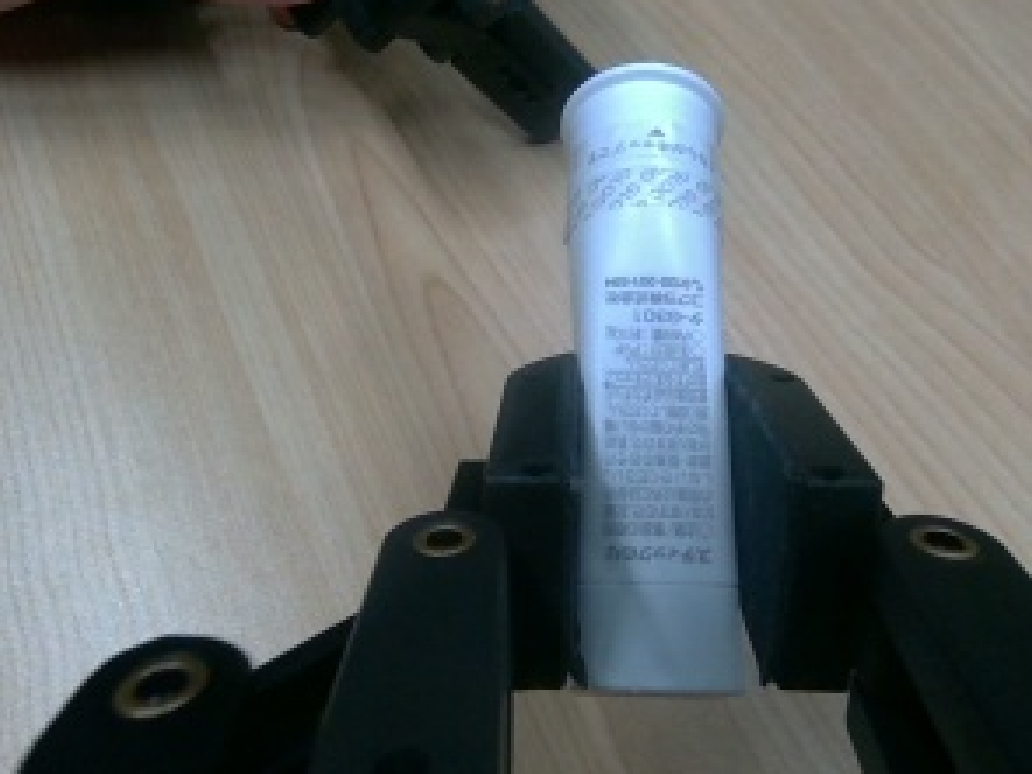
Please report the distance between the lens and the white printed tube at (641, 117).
11.5 cm
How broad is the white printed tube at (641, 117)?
1.8 cm
